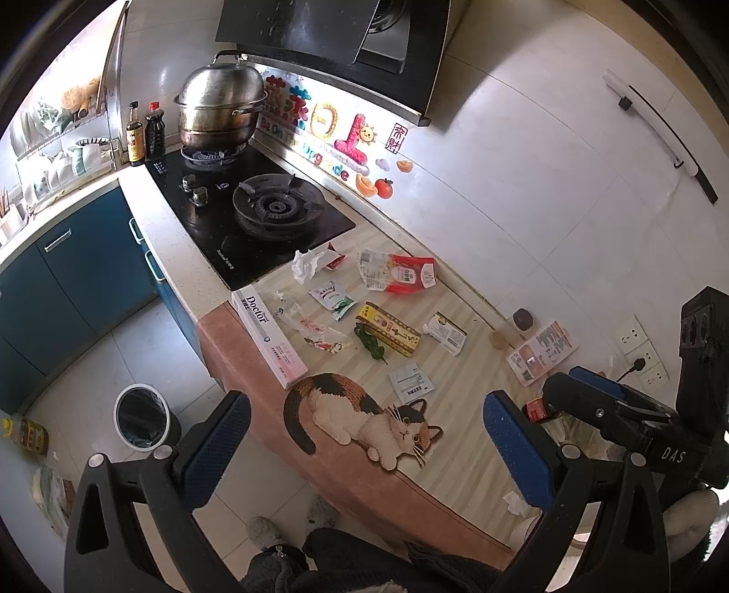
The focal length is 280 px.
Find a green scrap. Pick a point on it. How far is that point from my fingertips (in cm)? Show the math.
Where the fingertips would meet: at (365, 379), depth ≈ 13.1 cm
Green scrap: at (370, 342), depth ≈ 53.7 cm
Ahead = object depth - fingertip depth = 53.7 - 13.1 = 40.6 cm
Right of the fingertips ≈ 0.9 cm
Down from the fingertips ≈ 3.5 cm
Straight-line distance = √(ahead² + right² + down²) = √(40.6² + 0.9² + 3.5²) = 40.8 cm
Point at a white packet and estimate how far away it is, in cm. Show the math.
Location: (411, 383)
Edge pixels: (403, 366), (419, 398)
Apparent size = √((419 - 403)² + (398 - 366)²) = 36 px
True size ≈ 7.1 cm
Depth = focal length × true size / apparent size = 280 × 7.1 / 36 = 55.2 cm
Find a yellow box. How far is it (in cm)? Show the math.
Location: (391, 329)
Edge pixels: (359, 311), (416, 347)
Apparent size = √((416 - 359)² + (347 - 311)²) = 67 px
True size ≈ 13.8 cm
Depth = focal length × true size / apparent size = 280 × 13.8 / 67 = 57.7 cm
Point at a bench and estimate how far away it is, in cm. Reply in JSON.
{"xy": [460, 383], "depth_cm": 55.9}
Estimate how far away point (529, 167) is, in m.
0.440
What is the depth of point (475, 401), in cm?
54.6
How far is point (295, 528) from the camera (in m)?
0.825
